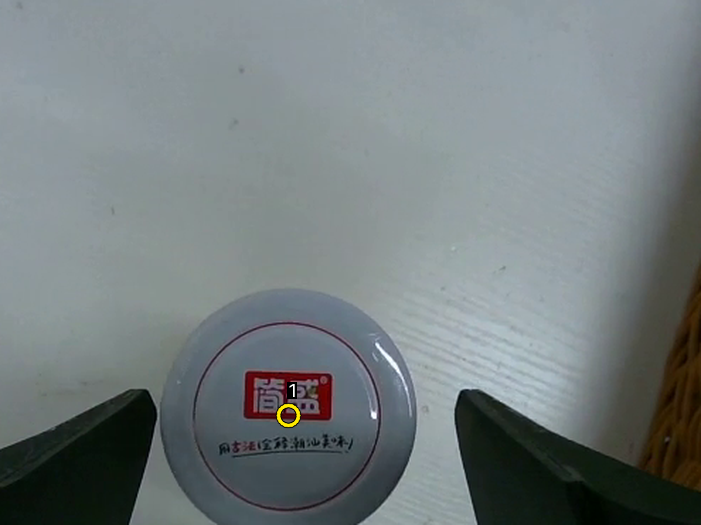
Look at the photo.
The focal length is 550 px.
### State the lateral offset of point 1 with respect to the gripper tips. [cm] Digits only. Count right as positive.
-0.3

